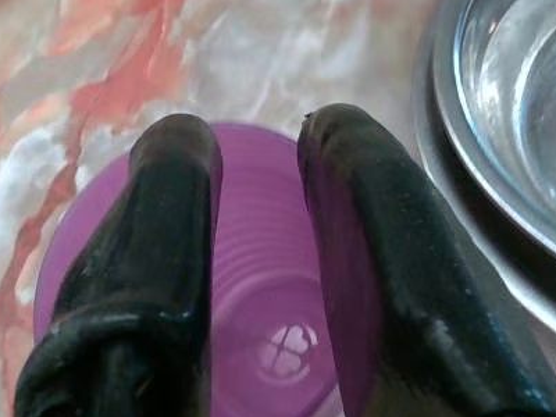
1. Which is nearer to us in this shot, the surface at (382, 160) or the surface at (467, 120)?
the surface at (382, 160)
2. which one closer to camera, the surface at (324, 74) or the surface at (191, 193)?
the surface at (191, 193)
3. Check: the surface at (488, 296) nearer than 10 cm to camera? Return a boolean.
true
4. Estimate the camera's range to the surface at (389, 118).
20.5 cm
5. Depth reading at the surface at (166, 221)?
6.6 cm
